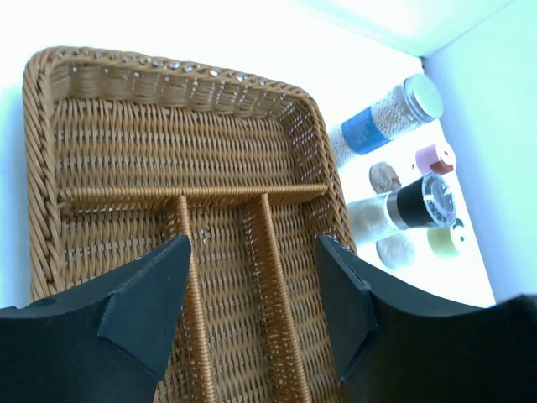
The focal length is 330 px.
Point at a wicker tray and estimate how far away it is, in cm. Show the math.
Location: (149, 149)
Edge pixels: (31, 225), (347, 225)
Span in the image = 347 - 31 = 316 px
Real span ≈ 29.1 cm
Depth = focal length * real span / span in the image = 330 * 29.1 / 316 = 30.4 cm
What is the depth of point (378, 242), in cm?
47.4
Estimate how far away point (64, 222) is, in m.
0.263
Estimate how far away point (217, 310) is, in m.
0.318
